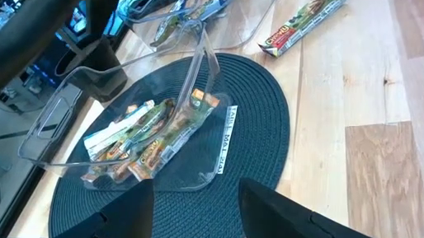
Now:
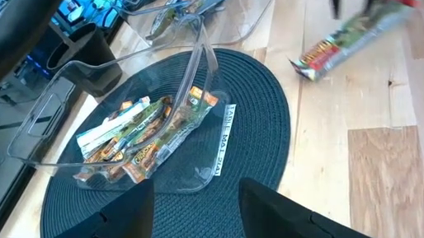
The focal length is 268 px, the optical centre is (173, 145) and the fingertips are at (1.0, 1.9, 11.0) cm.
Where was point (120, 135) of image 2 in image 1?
[126, 136]
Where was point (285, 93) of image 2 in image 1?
[284, 94]
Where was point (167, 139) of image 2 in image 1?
[170, 139]
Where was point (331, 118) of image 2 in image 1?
[329, 116]
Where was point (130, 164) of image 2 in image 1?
[136, 164]
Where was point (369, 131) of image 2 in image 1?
[365, 127]
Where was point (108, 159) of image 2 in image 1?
[114, 159]
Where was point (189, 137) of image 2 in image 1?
[192, 138]
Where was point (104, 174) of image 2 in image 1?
[110, 174]
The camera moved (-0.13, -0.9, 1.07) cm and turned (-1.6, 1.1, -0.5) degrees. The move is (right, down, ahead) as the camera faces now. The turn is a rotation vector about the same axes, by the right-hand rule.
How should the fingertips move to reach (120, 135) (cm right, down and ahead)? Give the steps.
Match in image 1: (126, 136)
Lens distortion: small
Corrected for the turn = (126, 136) rotated by (1.6, -1.1, 0.5) degrees = (121, 128)
Disparity in y = 128 - 135 = -7 px, too small to triangulate
Estimated depth ~ 36.0 cm
Right of the camera = (x - centre x) * depth / focal length = (120 - 173) * 36.0 / 268 = -7.1 cm
Down from the camera = (y - centre y) * depth / focal length = (135 - 145) * 36.0 / 268 = -1.3 cm
Offset = (right, down, depth) - fingertips = (-7.1, -1.3, 36.0) - (1.0, 1.9, 11.0) = (-8.1, -3.2, 25.0) cm
Between the fingers? no
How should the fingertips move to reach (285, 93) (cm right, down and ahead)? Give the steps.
Match in image 1: (284, 94)
Lens distortion: small
Corrected for the turn = (284, 94) rotated by (1.6, -1.1, 0.5) degrees = (279, 88)
Disparity in x = 279 - 285 = -6 px, too small to triangulate
Estimated depth ~ 29.7 cm
Right of the camera = (x - centre x) * depth / focal length = (285 - 173) * 29.7 / 268 = 12.4 cm
Down from the camera = (y - centre y) * depth / focal length = (93 - 145) * 29.7 / 268 = -5.8 cm
Offset = (right, down, depth) - fingertips = (12.4, -5.8, 29.7) - (1.0, 1.9, 11.0) = (11.4, -7.7, 18.7) cm
Between the fingers? no
